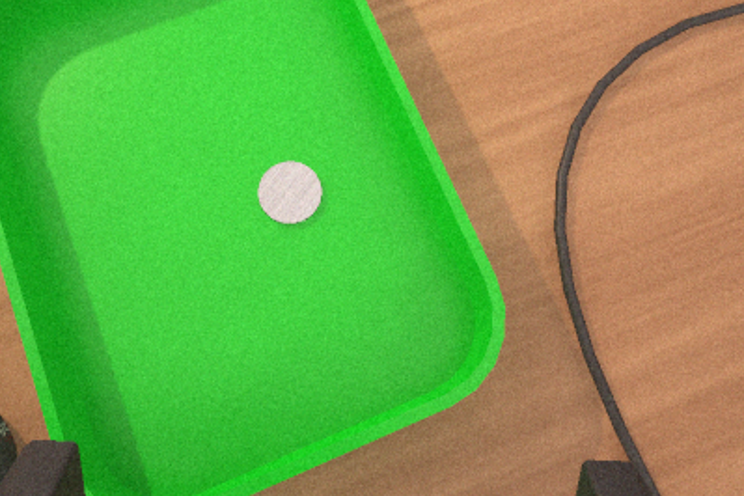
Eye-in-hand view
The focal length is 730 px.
Distance, please: fingertips to the coin near [289, 192].

0.117 m

How far laterally do the gripper fingers have to travel to be aligned with the tray near [163, 220]?

0.055 m left

